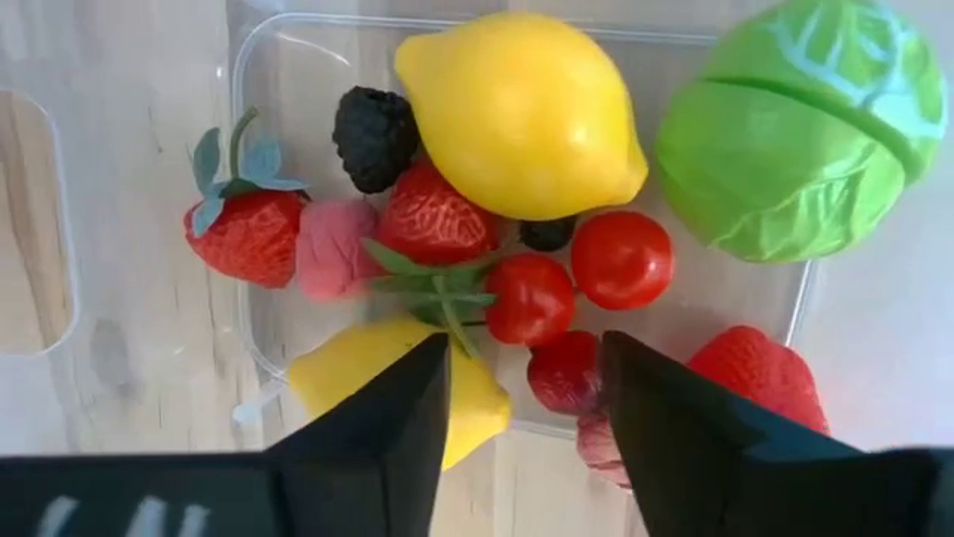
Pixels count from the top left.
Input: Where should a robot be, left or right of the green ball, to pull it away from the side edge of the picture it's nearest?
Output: Left
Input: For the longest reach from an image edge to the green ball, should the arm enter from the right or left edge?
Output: Left
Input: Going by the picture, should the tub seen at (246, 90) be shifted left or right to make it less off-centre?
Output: Right
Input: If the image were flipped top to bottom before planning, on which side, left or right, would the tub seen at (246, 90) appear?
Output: Left
